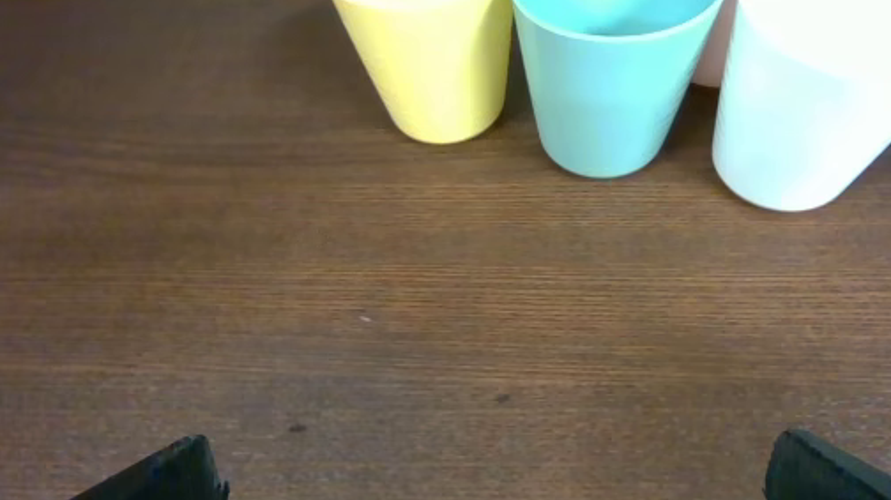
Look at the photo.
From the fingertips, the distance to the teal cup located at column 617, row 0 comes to twenty-two centimetres.
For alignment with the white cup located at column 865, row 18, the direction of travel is right.
